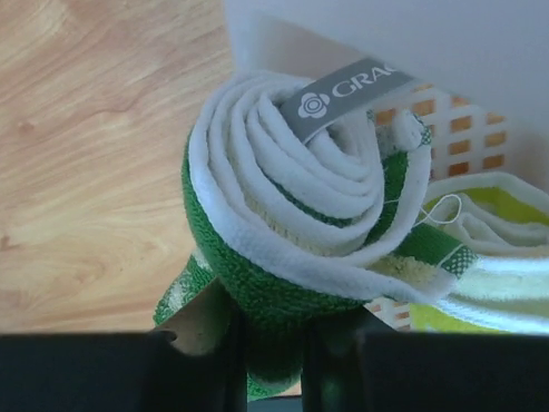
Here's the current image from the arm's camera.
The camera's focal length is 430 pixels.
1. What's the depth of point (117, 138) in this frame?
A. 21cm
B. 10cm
A
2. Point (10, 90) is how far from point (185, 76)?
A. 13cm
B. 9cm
B
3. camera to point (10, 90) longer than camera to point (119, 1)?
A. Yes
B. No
A
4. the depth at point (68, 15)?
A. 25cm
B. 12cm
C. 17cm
C
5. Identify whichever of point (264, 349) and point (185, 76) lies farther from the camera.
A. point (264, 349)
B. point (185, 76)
B
